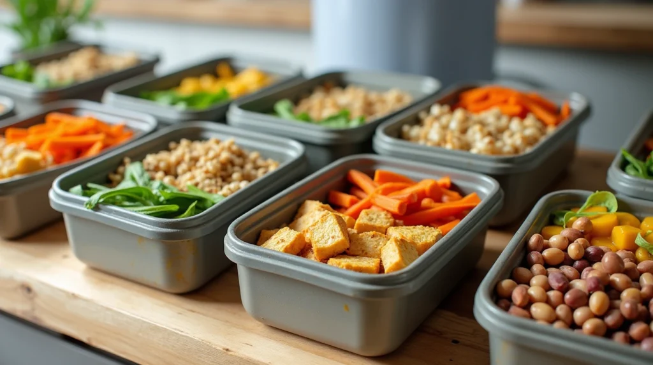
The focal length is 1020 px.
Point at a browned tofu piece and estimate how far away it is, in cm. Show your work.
Position in the image: (416, 235)
Edge pixels: (386, 231), (439, 240)
Apparent size = √((439 - 386)² + (240 - 231)²) = 54 px
Actual size ≈ 3.7 cm
Distance from the camera = focal length · actual size / apparent size = 1020 · 3.7 / 54 = 69.9 cm
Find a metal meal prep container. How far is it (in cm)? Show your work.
Position in the image: (344, 290)
Edge pixels: (240, 290), (483, 239)
Apparent size = √((483 - 240)² + (290 - 239)²) = 248 px
Actual size ≈ 16.7 cm
Distance from the camera = focal length · actual size / apparent size = 1020 · 16.7 / 248 = 68.7 cm
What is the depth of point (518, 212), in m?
0.84
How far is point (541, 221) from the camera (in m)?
0.73
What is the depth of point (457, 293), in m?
0.76
